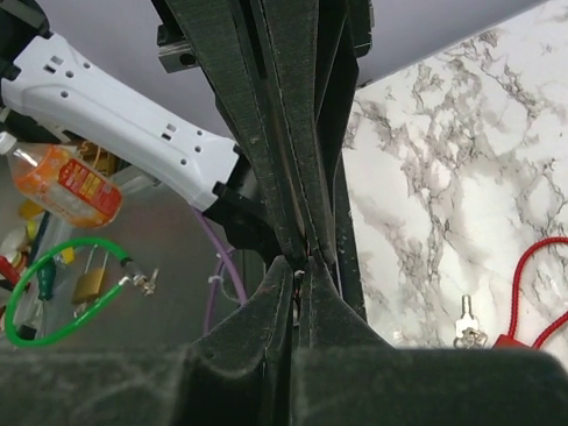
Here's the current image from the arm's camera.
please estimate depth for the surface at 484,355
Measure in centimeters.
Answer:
Roughly 3.3 cm.
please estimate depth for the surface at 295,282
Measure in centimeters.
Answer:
Roughly 12.0 cm.
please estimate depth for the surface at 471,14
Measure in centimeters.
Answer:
Roughly 62.3 cm.
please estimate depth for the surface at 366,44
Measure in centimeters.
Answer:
Roughly 16.2 cm.
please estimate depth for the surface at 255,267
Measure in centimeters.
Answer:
Roughly 56.6 cm.
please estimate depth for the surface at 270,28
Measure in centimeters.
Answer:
Roughly 11.0 cm.
